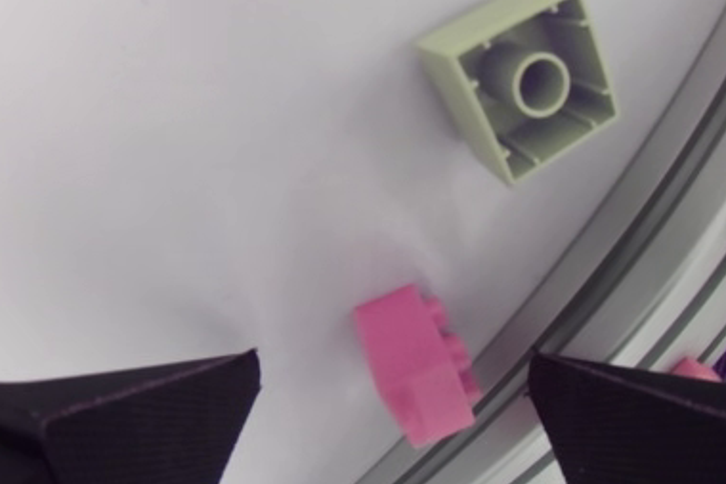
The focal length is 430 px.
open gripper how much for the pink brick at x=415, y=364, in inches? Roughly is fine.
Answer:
Just about 1 in.
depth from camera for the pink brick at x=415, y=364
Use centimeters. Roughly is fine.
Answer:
Approximately 10 cm.
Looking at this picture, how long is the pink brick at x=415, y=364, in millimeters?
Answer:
43 mm.
